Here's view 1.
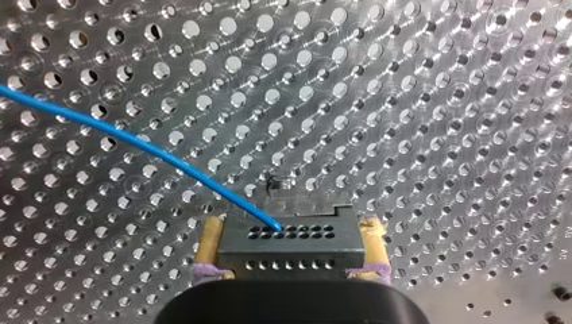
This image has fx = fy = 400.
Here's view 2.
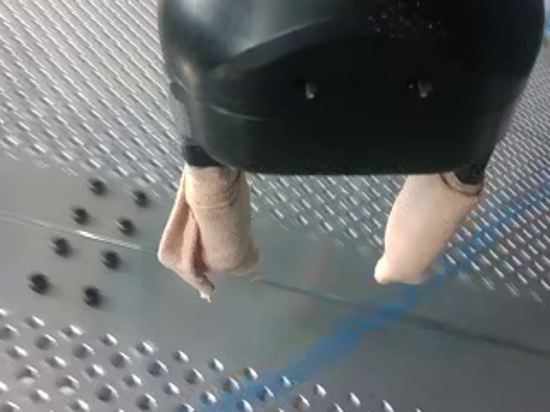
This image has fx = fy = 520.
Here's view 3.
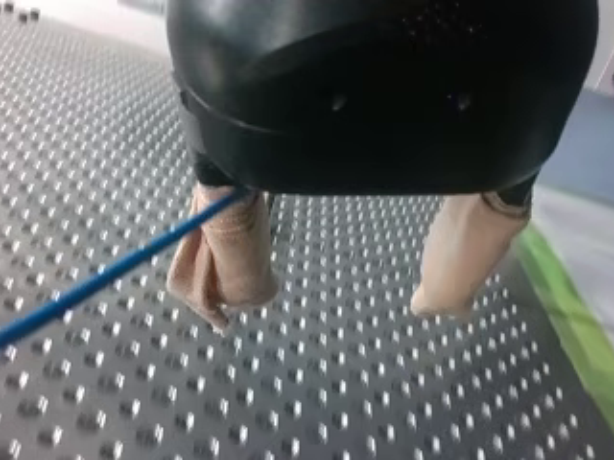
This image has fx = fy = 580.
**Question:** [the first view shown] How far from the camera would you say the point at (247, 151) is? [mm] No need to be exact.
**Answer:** 249 millimetres

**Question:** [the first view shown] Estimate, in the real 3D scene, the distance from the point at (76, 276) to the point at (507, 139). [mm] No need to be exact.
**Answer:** 298 millimetres

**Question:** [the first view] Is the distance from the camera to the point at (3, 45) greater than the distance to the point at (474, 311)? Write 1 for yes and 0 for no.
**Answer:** 0

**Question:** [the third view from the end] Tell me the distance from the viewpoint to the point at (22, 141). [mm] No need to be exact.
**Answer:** 236 millimetres

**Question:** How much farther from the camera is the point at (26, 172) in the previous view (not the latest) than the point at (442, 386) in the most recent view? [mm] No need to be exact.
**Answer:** 93 millimetres

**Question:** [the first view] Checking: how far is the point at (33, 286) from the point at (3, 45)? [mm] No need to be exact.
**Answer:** 164 millimetres

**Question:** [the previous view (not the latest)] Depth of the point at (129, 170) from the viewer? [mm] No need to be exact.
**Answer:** 395 millimetres

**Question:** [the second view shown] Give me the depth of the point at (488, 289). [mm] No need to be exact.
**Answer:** 391 millimetres

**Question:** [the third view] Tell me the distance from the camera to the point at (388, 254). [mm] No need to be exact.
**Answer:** 391 millimetres

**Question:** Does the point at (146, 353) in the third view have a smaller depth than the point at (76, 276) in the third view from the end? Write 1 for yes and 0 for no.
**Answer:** 1

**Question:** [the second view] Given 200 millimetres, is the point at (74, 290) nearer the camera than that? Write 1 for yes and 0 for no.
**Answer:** 0

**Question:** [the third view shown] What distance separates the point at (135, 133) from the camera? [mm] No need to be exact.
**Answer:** 454 millimetres

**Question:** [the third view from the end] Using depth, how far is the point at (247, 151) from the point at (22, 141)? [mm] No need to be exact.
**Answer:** 130 millimetres

